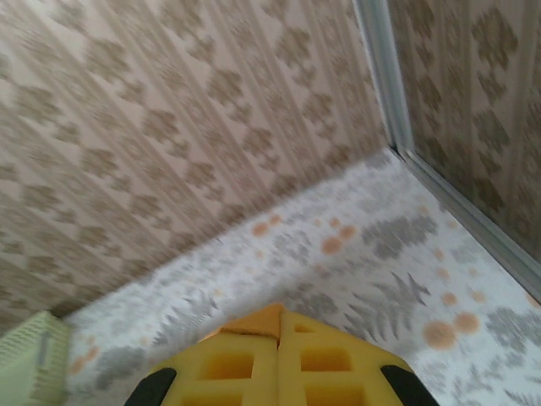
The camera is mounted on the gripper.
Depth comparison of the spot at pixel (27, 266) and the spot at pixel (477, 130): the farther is the spot at pixel (27, 266).
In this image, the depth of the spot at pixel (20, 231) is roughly 67.5 centimeters.
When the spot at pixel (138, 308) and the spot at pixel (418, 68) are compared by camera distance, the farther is the spot at pixel (138, 308).
